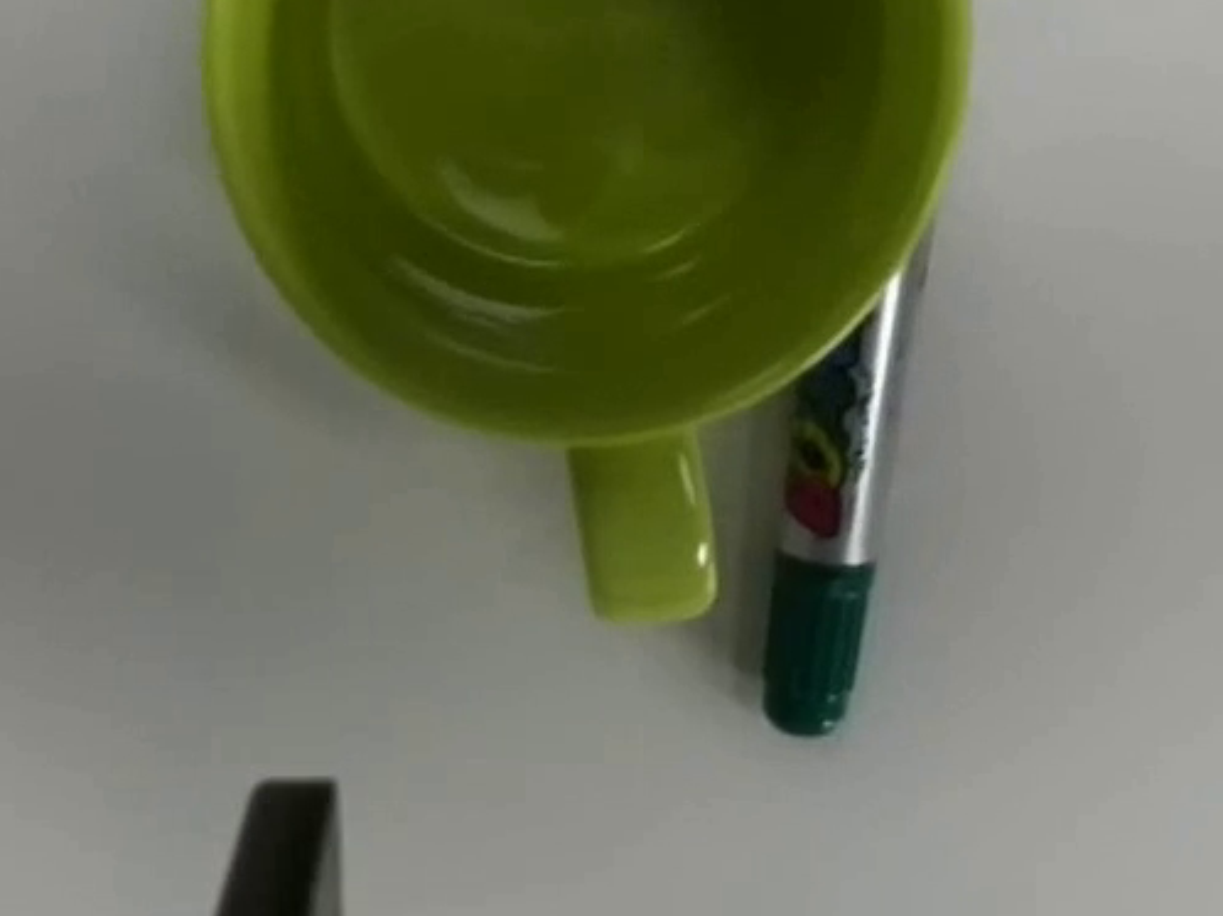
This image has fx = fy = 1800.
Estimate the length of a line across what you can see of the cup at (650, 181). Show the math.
Actual size ≈ 8.2 cm
Edge pixels: (224, 181), (939, 181)
Size in the image = 939 - 224 = 715 px
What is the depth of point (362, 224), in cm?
25.3
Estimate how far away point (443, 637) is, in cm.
32.5
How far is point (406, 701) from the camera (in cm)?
33.0
